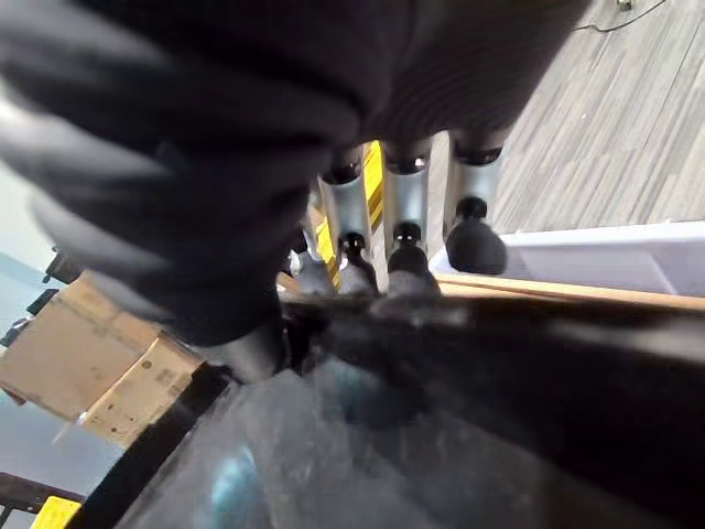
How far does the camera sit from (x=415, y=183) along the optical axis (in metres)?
0.132

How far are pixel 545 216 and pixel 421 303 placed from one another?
108.2cm

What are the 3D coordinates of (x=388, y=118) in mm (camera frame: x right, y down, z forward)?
(12, -39, 82)

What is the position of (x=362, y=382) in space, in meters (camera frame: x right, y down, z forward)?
(0.007, 0.026, 0.090)

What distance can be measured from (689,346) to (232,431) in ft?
0.374

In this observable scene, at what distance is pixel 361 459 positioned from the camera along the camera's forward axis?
82mm

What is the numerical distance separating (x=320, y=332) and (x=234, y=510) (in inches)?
2.19

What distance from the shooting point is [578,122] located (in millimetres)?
1106

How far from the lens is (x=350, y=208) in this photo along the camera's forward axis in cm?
13.7

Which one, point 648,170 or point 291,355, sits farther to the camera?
point 648,170

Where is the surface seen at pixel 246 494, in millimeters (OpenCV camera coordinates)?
(-25, 60, 98)

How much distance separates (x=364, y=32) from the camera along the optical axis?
0.171 feet

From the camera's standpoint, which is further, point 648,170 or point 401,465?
point 648,170

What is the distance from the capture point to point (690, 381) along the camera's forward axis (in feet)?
0.198

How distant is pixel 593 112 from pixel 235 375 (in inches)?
55.28

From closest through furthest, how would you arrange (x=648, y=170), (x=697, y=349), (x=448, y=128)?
1. (x=697, y=349)
2. (x=448, y=128)
3. (x=648, y=170)

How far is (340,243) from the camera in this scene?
148 millimetres

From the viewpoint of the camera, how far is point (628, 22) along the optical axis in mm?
1185

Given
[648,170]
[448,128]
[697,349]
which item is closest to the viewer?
[697,349]

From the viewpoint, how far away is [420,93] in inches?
2.97

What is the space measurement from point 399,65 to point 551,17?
0.093 ft

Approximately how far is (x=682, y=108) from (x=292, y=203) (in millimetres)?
1259
